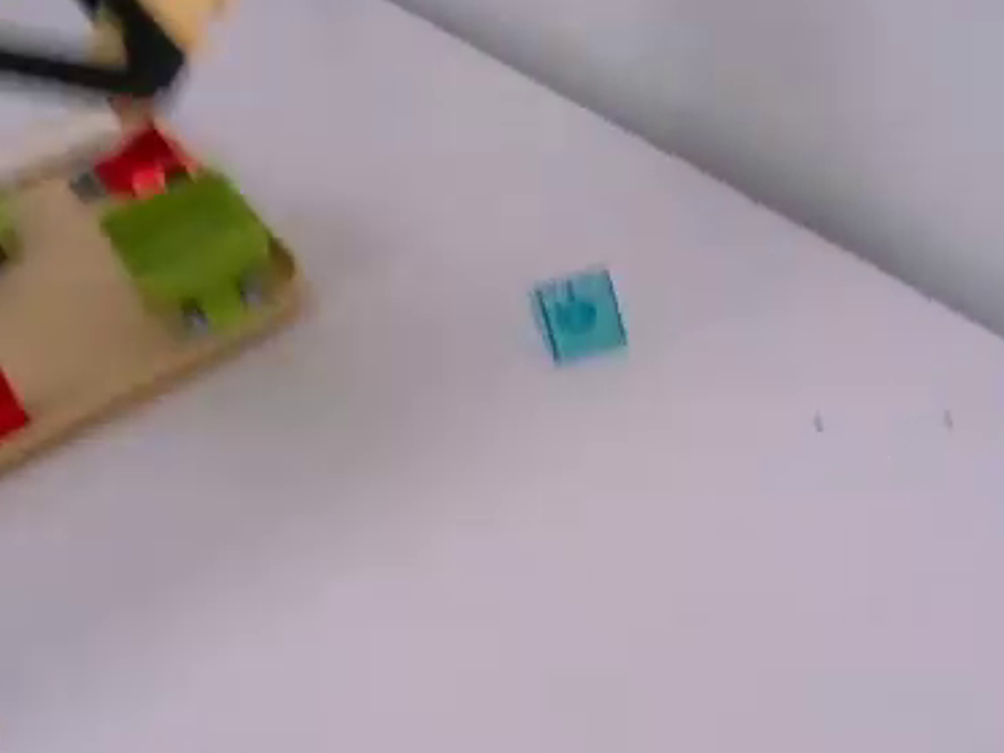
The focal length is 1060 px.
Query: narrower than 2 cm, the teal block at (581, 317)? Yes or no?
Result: no
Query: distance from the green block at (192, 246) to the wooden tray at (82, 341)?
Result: I'd say 7.5 cm.
